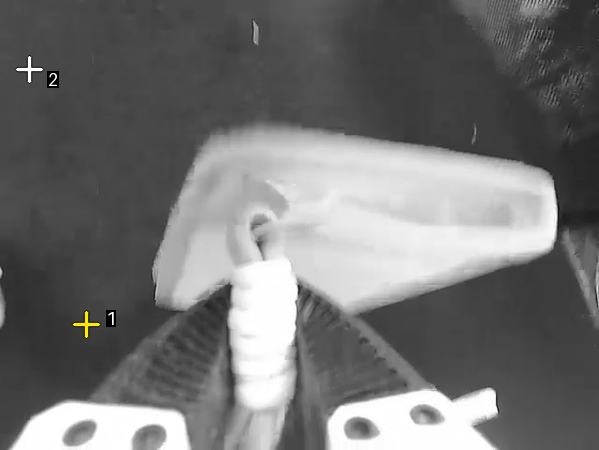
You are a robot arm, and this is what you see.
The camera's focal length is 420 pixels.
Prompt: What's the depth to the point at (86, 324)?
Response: 10.9 inches

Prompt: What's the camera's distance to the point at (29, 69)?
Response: 12.0 inches

